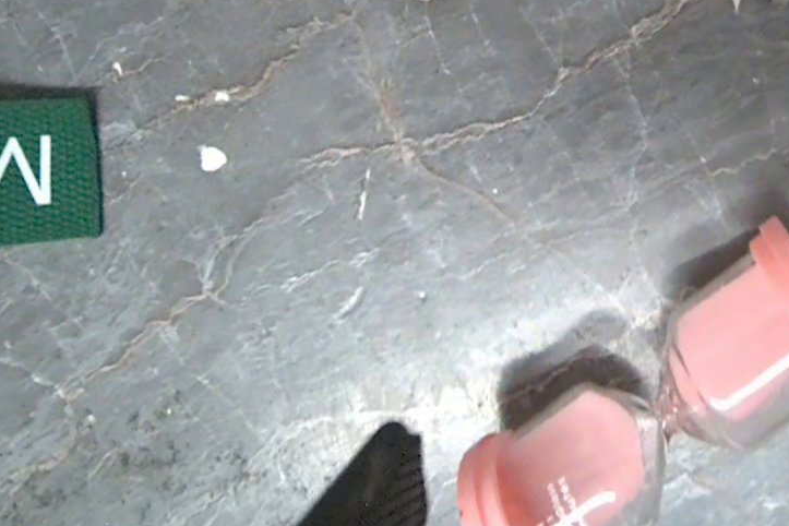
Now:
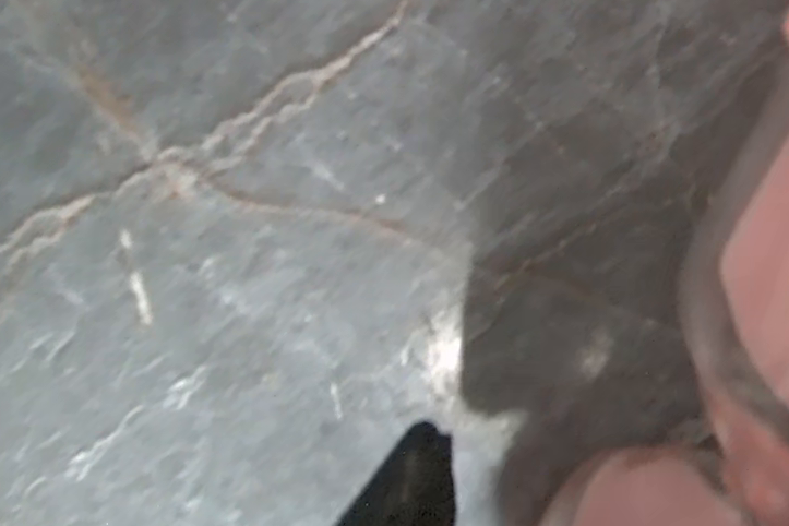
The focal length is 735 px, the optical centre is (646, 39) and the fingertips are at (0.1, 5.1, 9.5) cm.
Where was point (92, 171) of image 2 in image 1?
[366, 137]
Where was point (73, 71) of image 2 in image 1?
[379, 90]
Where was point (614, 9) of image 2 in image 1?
[624, 138]
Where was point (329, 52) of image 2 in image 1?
[496, 118]
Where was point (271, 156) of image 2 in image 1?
[452, 156]
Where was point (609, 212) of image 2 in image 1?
[596, 228]
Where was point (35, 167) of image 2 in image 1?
[340, 127]
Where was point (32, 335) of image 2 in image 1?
[299, 207]
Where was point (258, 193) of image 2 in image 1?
[439, 171]
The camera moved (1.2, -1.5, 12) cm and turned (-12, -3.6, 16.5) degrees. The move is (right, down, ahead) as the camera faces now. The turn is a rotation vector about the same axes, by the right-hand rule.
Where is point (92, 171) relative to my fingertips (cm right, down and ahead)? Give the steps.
In image 1: (366, 137)
Lens distortion: small
Corrected for the turn = (366, 137) rotated by (12, 3.6, -16.5) degrees = (437, 50)
Parallax in x = 437 - 92 = 345 px
Pixels from centre = 437 - 646 = -209 px
Depth = (focal length * move right - pixels from centre * move ahead) / parallax = (735 * 1.2 - (-209) * 12) / 345 = (882 - (-2508)) / 345 = 3390 / 345 = 9.8 cm
Right of the camera = (x - centre x) * depth / focal length = (92 - 646) * 9.8 / 735 = -7.4 cm
Down from the camera = (y - centre y) * depth / focal length = (171 - 39) * 9.8 / 735 = 1.8 cm
Offset = (right, down, depth) - fingertips = (-7.4, 1.8, 9.8) - (0.1, 5.1, 9.5) = (-7.5, -3.3, 0.3) cm
Between the fingers? no
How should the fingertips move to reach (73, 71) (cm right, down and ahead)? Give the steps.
In image 1: (379, 90)
Lens distortion: small
Corrected for the turn = (379, 90) rotated by (12, 3.6, -16.5) degrees = (433, 4)
Parallax in x = 433 - 73 = 360 px
Pixels from centre = 433 - 646 = -213 px
Depth = (focal length * move right - pixels from centre * move ahead) / parallax = (735 * 1.2 - (-213) * 12) / 360 = (882 - (-2556)) / 360 = 3438 / 360 = 9.6 cm
Right of the camera = (x - centre x) * depth / focal length = (73 - 646) * 9.6 / 735 = -7.5 cm
Down from the camera = (y - centre y) * depth / focal length = (71 - 39) * 9.6 / 735 = 0.4 cm
Offset = (right, down, depth) - fingertips = (-7.5, 0.4, 9.6) - (0.1, 5.1, 9.5) = (-7.6, -4.7, 0.1) cm
Between the fingers? no
